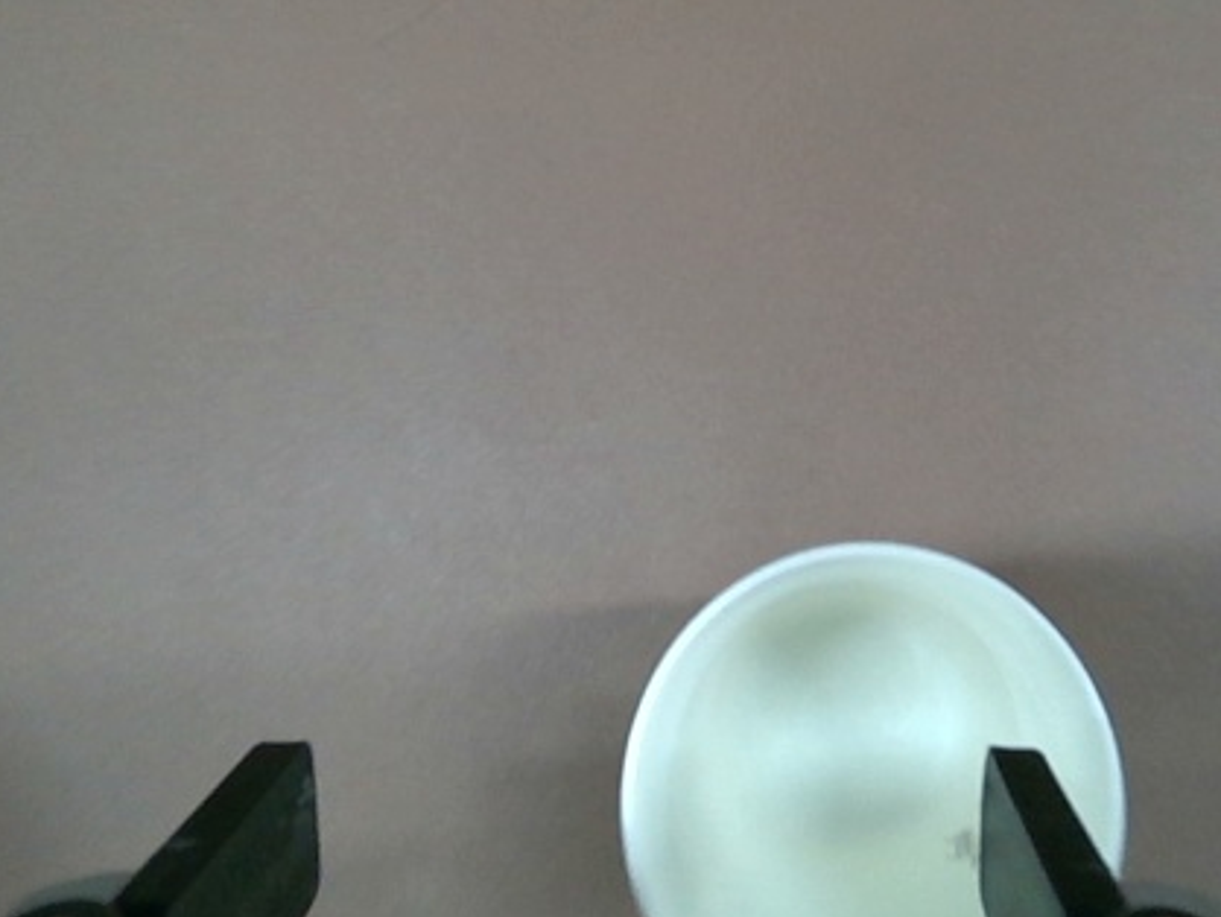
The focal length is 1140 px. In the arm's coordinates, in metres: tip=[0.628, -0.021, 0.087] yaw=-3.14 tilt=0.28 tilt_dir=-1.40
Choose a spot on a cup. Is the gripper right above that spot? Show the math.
Cup: pixel (822, 716)
Spot straight below the gripper: (665, 780)
Gap right in the picture ~ 0.027 m
Gap up in the picture ~ 0.007 m
Picture right, in the arm's axes = (cos(yaw), sin(yaw)) = (cos(-3.14), sin(-3.14)) = (-1.000, -0.002)
Picture up, in the arm's axes = (-sin(yaw), cos(yaw)) = (0.002, -1.000)
Move = gap right * picture right + gap up * picture up = 0.027 * (-1.000, -0.002) + 0.007 * (0.002, -1.000) = (-0.027, -0.007) m
Target = tip + move = (0.628, -0.021) + (-0.027, -0.007) = (0.601, -0.028) m
Distance to move = sqrt((-0.027)**2 + (-0.007)**2) = 0.028 m
Lined up (within 0.02 m)? 0.028 >= 0.02, so no
